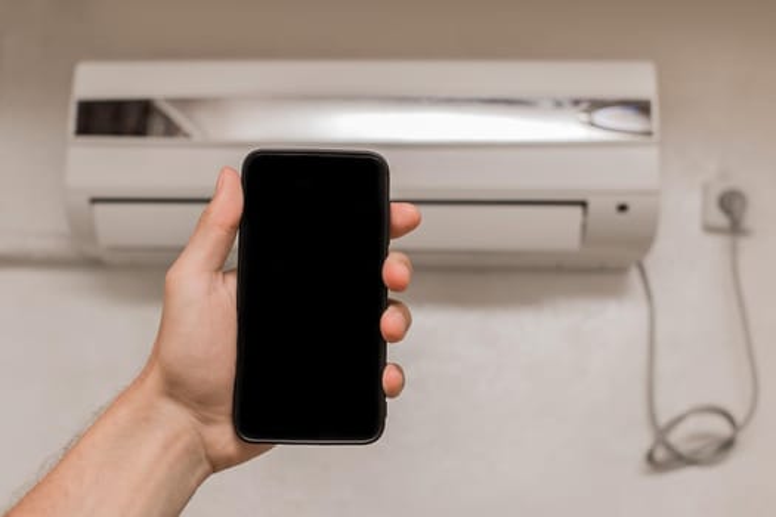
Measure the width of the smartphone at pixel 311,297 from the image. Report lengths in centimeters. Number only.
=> 7.1
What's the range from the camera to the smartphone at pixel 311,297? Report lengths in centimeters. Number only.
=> 65.5
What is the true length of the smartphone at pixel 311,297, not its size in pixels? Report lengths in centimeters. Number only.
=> 14.1
